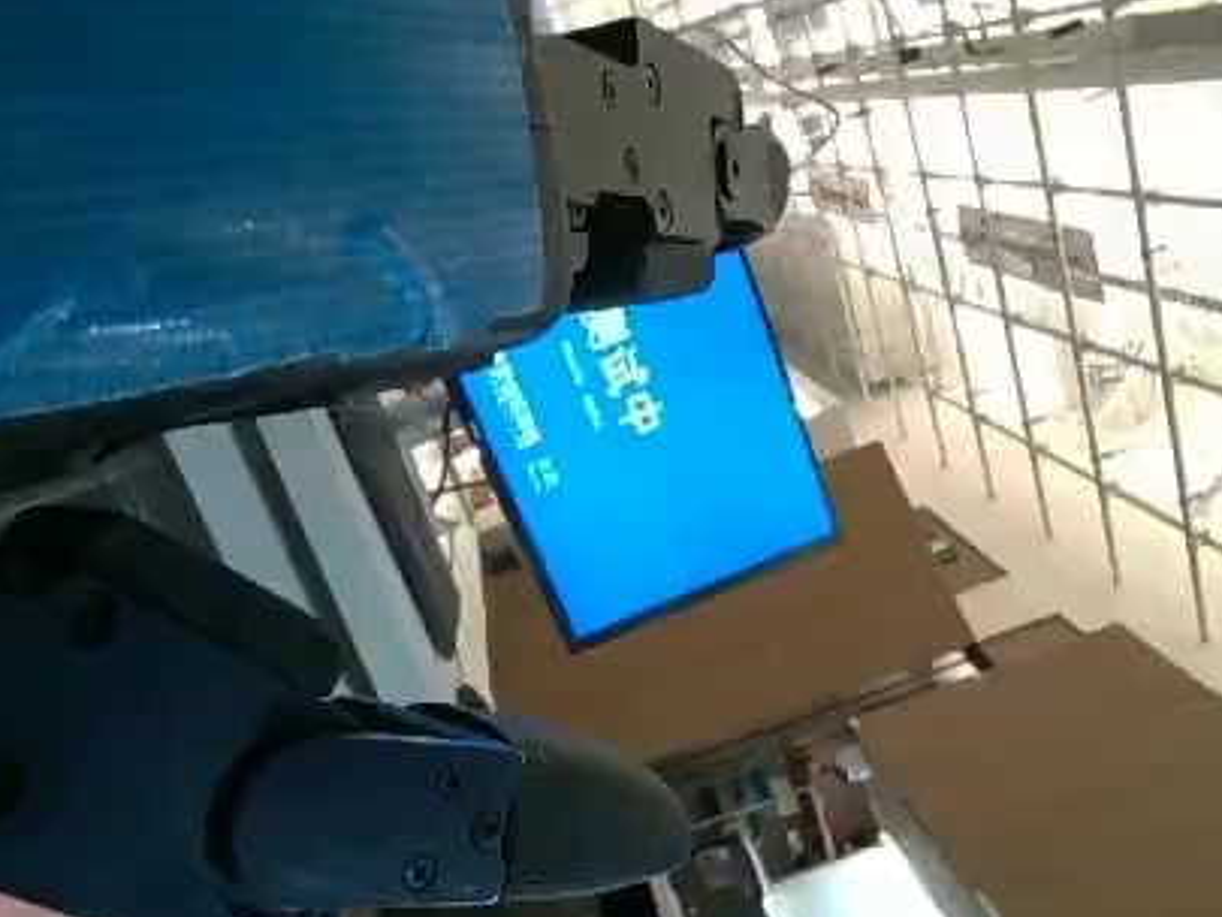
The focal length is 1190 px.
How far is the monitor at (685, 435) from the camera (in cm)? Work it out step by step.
True size ~ 33.7 cm
Endpoints: (509, 509), (793, 391)
Size in pixels = sqrt((793 - 509)**2 + (509 - 391)**2) = 308 px
Depth = focal length * true size / size in pixels = 1190 * 33.7 / 308 = 130.2 cm
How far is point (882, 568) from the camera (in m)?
3.393
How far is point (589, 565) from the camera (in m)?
1.310
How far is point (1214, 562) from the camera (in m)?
3.762
